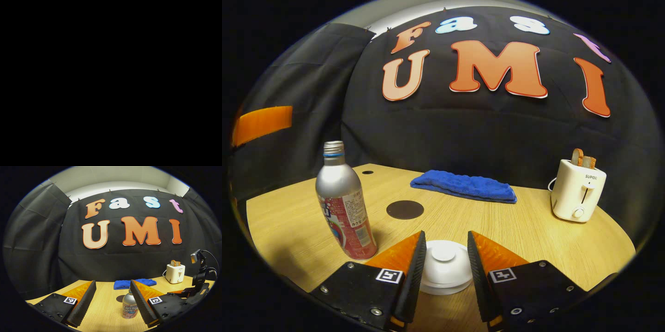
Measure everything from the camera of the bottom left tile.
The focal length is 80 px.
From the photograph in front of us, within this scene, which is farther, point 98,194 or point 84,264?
point 98,194

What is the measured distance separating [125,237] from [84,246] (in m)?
0.38

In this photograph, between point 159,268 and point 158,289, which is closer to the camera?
point 158,289

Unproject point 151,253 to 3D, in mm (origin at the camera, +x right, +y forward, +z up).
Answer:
(357, 576, -46)

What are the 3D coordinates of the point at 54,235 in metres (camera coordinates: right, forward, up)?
(-0.641, 0.645, 0.183)

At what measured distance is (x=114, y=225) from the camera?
64.7 centimetres

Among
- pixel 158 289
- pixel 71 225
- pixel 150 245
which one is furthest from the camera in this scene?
pixel 71 225

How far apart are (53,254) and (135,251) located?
813 mm

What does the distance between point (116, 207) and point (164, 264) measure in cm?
86.0

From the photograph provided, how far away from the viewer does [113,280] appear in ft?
2.01

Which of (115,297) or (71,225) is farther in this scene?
(71,225)

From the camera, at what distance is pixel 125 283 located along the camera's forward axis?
51.6 centimetres

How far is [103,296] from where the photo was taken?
0.36 meters

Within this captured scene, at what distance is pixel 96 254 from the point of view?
0.63m

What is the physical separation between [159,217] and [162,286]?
0.74m

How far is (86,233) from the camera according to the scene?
692 millimetres

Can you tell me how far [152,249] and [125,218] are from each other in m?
0.41

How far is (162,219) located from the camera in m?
0.58

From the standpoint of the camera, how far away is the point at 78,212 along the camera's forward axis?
0.83 metres

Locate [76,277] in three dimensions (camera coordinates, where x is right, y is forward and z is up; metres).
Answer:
(-0.359, 0.648, -0.332)

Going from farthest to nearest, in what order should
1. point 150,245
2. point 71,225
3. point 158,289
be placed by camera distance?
point 71,225 → point 150,245 → point 158,289

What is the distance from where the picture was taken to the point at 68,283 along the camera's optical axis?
2.100 ft

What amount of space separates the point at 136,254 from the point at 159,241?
26.7cm
